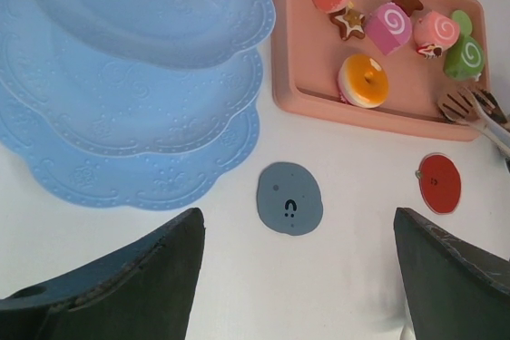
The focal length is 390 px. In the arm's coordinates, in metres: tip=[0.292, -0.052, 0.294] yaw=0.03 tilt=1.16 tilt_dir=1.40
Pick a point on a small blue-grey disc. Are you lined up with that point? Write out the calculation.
Small blue-grey disc: at (289, 199)
Where the gripper would land, going straight down: (186, 246)
Gap right in the picture ≈ 0.113 m
Gap up in the picture ≈ 0.056 m
Picture right, in the arm's axes = (cos(yaw), sin(yaw)) = (cos(0.03), sin(0.03)) = (1.000, 0.030)
Picture up, in the arm's axes = (-sin(yaw), cos(yaw)) = (-0.030, 1.000)
Move = gap right * picture right + gap up * picture up = 0.113 * (1.000, 0.030) + 0.056 * (-0.030, 1.000) = (0.111, 0.059) m
Target = tip + move = (0.292, -0.052) + (0.111, 0.059) = (0.403, 0.007) m
Length of the move = sqrt(0.111^2 + 0.059^2) = 0.126 m
Lined up (within 0.02 m)? 0.126 >= 0.02, so no
